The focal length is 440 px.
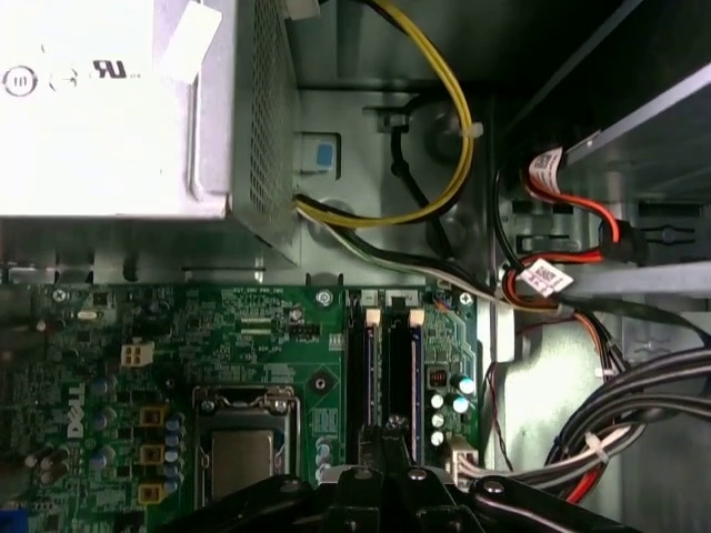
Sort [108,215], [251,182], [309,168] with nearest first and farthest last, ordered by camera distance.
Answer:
[108,215]
[251,182]
[309,168]

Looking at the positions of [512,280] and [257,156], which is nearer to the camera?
[257,156]

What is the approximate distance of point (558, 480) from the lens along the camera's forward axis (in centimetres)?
17.3

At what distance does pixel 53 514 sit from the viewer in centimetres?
21.3

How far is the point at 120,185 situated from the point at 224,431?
0.531 ft

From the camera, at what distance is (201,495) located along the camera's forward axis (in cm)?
21.2

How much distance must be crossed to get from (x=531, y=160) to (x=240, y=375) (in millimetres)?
169

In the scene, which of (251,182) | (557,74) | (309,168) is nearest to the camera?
(251,182)

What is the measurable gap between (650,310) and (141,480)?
9.41 inches

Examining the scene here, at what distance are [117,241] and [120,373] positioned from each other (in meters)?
0.125

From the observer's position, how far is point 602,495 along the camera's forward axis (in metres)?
0.241

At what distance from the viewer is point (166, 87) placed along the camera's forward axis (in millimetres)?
85

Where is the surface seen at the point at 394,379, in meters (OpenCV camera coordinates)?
(0.020, 0.052, 0.216)

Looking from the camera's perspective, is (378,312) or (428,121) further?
(428,121)

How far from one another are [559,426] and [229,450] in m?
0.175

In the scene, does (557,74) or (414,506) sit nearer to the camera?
(414,506)

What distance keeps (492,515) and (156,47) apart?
123mm

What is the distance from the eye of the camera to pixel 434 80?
230 millimetres

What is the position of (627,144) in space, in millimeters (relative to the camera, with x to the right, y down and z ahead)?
(94, -44, 149)

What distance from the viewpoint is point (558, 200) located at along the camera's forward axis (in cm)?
17.0

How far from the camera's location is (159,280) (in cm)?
22.8

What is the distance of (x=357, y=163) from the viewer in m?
0.241

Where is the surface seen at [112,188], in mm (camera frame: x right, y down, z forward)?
(-46, -16, 84)
